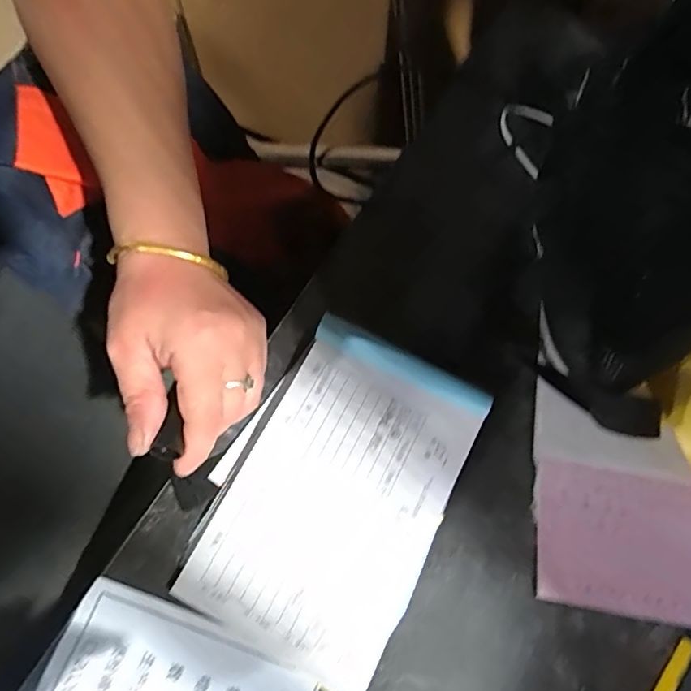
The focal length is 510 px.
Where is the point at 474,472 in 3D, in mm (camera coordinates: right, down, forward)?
(91, 90, 358)

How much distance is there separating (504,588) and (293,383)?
0.191 meters

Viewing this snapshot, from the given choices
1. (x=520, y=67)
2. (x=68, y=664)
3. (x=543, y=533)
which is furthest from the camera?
(x=520, y=67)

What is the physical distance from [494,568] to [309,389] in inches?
6.65

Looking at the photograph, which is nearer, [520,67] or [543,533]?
[543,533]

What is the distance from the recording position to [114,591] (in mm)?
311

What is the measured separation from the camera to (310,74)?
1.003 meters

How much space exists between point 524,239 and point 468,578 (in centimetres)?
26.1

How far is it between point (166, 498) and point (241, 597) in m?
0.081

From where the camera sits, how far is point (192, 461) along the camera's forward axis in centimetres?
26.2

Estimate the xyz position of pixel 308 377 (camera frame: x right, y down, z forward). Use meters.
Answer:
(-0.026, 0.023, 0.361)

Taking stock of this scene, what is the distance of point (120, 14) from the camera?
275 millimetres

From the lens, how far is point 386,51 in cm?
87.6

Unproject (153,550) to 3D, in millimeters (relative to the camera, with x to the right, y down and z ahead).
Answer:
(-120, 129, 321)

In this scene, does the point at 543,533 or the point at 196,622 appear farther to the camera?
the point at 543,533

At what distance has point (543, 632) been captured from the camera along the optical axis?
0.311m

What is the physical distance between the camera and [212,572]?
1.021 ft

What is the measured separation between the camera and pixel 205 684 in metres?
0.293

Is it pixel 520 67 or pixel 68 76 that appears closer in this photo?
pixel 68 76

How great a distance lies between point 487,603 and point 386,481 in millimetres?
97

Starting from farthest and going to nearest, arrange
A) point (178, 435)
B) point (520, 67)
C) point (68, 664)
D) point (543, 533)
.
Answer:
point (520, 67) > point (543, 533) > point (68, 664) > point (178, 435)

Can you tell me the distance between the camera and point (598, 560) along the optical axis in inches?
12.91

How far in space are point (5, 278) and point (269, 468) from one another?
7.71 inches
